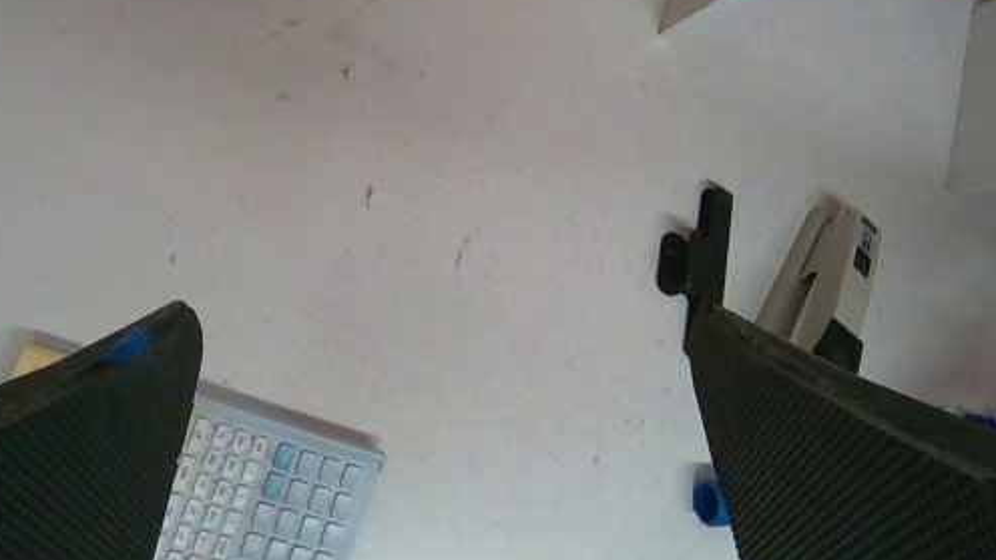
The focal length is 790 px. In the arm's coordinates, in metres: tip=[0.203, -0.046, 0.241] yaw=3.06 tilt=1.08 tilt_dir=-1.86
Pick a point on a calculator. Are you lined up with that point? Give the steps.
Calculator: pixel (272, 496)
Where the gripper would land, going straight down: (263, 344)
Offset right in the image ≈ 0.004 m
Offset up in the image ≈ -0.067 m
Image right, in the arm's axes = (cos(yaw), sin(yaw)) = (cos(3.06), sin(3.06)) = (-0.997, 0.082)
Image up, in the arm's axes = (-sin(yaw), cos(yaw)) = (-0.082, -0.997)
Move = offset right × image right + offset up × image up = 0.004 × (-0.997, 0.082) + (-0.067) × (-0.082, -0.997) = (0.002, 0.067) m
New position = tip + move = (0.203, -0.046) + (0.002, 0.067) = (0.205, 0.021) m
Distance to move = √(0.002² + 0.067²) = 0.067 m
Lined up (within 0.02 m)? 0.067 ≥ 0.02, so no
